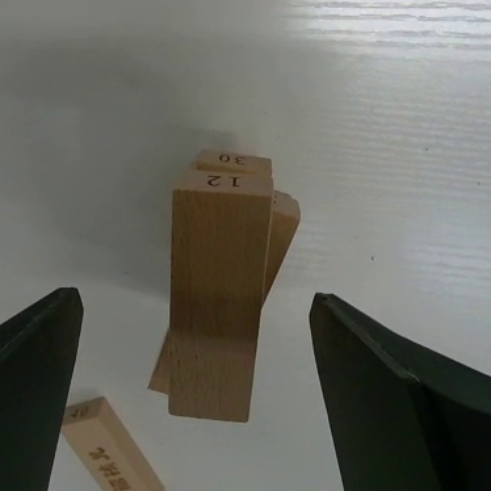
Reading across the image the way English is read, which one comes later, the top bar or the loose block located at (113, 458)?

the top bar

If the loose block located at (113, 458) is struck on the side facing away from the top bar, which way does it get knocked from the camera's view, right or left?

right

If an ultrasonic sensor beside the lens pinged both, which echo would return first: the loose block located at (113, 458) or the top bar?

the top bar

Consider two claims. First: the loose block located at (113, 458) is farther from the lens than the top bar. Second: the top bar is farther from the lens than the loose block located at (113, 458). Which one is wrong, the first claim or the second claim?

the second claim

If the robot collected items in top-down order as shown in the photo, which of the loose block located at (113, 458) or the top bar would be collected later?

the loose block

